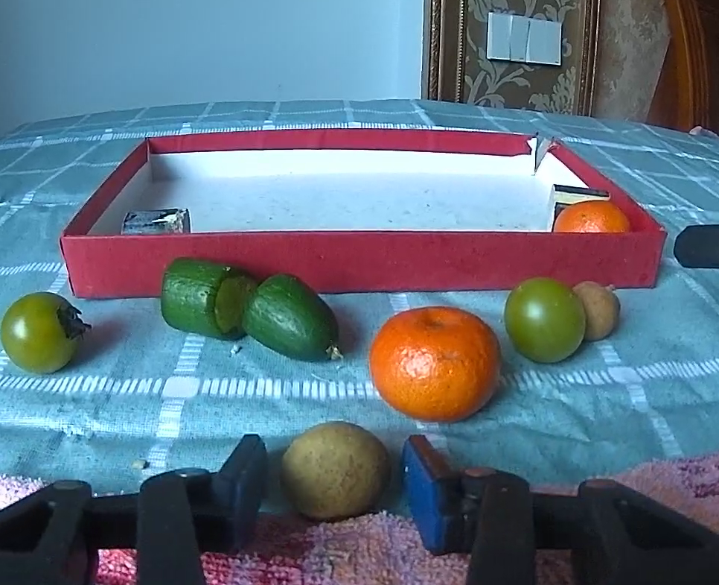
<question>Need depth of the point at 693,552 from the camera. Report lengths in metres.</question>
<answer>0.063 metres</answer>
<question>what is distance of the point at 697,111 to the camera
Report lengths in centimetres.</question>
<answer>104.7 centimetres</answer>
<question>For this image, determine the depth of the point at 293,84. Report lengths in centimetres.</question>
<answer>92.0 centimetres</answer>
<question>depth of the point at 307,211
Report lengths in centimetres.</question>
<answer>34.6 centimetres</answer>
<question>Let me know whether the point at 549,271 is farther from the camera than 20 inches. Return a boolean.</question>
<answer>False</answer>
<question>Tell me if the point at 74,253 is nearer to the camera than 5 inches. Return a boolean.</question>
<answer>False</answer>
